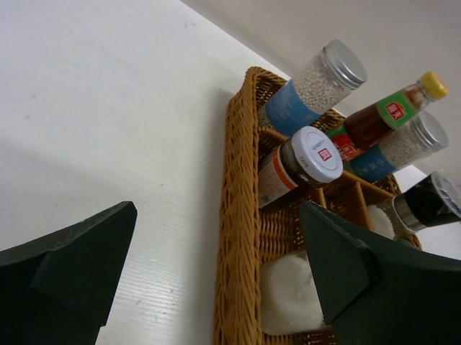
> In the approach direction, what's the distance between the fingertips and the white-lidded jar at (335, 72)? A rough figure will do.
I'd say 7 inches.
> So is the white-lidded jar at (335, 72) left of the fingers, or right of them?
Right, I think.
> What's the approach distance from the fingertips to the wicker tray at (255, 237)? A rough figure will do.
Roughly 1 inch.
